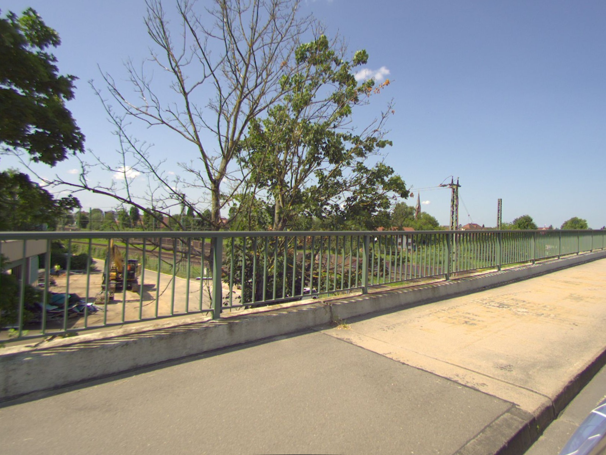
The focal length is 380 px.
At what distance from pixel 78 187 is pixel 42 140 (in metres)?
2.04

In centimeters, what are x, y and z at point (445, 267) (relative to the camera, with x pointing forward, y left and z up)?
(711, -269, -73)

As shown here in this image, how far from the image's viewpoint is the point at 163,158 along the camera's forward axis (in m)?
7.11

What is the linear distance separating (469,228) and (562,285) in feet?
8.50

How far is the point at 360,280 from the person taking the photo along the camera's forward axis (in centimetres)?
1022

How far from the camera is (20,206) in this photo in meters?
8.87

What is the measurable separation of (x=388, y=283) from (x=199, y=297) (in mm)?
29402

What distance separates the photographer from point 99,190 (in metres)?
7.83

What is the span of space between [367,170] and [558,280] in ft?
16.7

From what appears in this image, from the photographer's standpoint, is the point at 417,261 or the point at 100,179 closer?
the point at 417,261

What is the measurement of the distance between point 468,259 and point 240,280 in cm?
508

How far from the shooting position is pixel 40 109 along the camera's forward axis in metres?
5.82

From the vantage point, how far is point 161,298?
40.0 metres

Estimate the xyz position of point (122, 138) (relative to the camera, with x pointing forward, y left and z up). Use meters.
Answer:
(6.51, 3.14, 1.49)

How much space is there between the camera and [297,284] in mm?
10292

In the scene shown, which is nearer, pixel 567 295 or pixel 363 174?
pixel 567 295

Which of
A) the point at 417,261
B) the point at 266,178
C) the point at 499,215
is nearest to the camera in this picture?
the point at 417,261

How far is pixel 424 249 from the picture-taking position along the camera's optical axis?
6.68 m

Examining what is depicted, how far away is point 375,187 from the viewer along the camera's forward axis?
1075 centimetres

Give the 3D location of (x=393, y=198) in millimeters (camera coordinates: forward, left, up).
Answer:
(10213, -2465, 750)

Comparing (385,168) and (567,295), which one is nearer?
(567,295)

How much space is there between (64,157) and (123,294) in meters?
38.8

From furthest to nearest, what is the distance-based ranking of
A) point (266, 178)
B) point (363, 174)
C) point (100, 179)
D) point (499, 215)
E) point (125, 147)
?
point (499, 215) → point (266, 178) → point (363, 174) → point (100, 179) → point (125, 147)
